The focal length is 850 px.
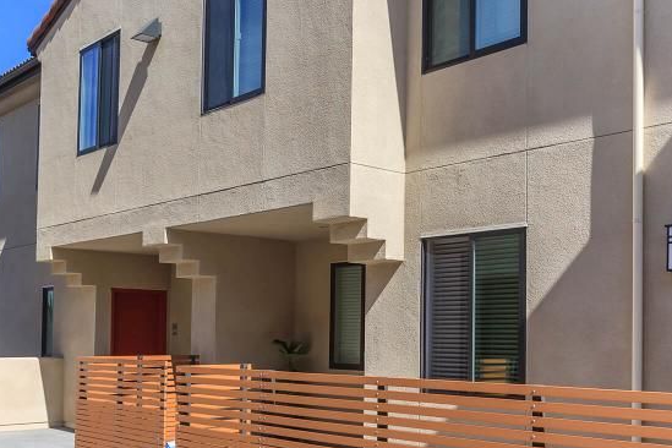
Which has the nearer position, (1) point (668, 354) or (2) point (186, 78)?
(1) point (668, 354)

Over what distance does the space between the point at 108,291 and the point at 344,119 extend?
775cm

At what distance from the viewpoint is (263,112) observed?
9.38m

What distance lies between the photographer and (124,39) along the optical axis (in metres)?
12.2

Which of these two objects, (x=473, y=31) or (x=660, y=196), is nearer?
(x=660, y=196)

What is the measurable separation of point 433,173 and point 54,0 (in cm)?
848

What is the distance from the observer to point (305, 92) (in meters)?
8.81

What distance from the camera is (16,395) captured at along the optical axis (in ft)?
50.6

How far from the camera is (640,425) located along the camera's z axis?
4788mm

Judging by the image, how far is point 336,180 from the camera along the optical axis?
8291 mm

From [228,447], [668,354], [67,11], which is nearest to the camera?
[668,354]

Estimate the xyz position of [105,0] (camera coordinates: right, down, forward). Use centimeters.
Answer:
(-336, -326, 1277)

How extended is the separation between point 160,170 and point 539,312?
5798 millimetres

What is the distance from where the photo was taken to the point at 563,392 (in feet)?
16.8

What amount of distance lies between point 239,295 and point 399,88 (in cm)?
438

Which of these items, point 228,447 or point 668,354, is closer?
point 668,354

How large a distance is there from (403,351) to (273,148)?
2622 mm

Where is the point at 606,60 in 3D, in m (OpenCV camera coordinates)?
(2.18, -1.31, 6.89)

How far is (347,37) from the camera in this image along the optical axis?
330 inches

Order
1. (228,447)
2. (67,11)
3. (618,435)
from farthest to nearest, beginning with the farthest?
1. (67,11)
2. (228,447)
3. (618,435)

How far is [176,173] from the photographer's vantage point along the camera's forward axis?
35.3 feet

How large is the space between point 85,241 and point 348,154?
20.0 feet

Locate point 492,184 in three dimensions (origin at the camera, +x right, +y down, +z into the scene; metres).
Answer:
(1.41, -0.35, 7.65)
